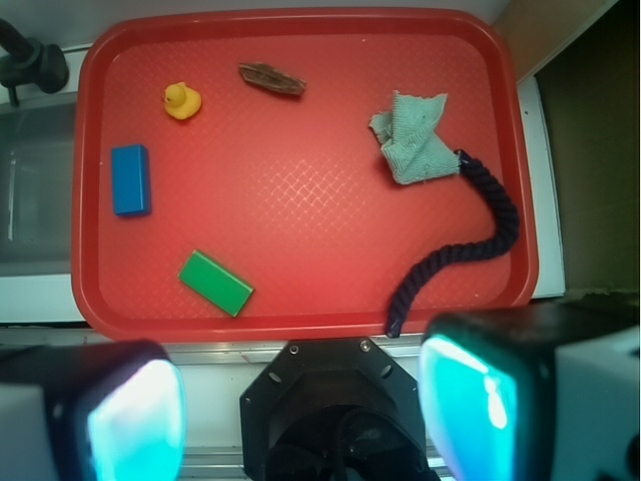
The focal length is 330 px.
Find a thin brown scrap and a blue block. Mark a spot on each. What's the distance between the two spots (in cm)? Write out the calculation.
Thin brown scrap: pixel (271, 78), depth ≈ 30.8 cm
Blue block: pixel (131, 180), depth ≈ 29.3 cm
Gap across the image ≈ 16.0 cm
Depth gap = 30.8 - 29.3 = 1.5 cm
Straight-line distance = sqrt(gap across the image^2 + depth gap^2) = sqrt(16.0^2 + 1.5^2) = 16.1 cm
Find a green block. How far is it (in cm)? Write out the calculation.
Position in the image: (216, 282)
Edges: (185, 262), (244, 304)
Apparent span = sqrt((244 - 185)^2 + (304 - 262)^2) = 72 px
Actual span ≈ 6.4 cm
Depth = focal length * actual span / apparent span = 330 * 6.4 / 72 = 29.3 cm
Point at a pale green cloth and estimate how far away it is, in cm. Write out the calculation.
Position in the image: (414, 139)
Edges: (406, 96), (421, 180)
Apparent span = sqrt((421 - 406)^2 + (180 - 96)^2) = 85 px
Actual span ≈ 7.5 cm
Depth = focal length * actual span / apparent span = 330 * 7.5 / 85 = 29.1 cm
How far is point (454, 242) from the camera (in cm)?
30.4
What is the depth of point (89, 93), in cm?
30.0
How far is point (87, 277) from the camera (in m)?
0.288
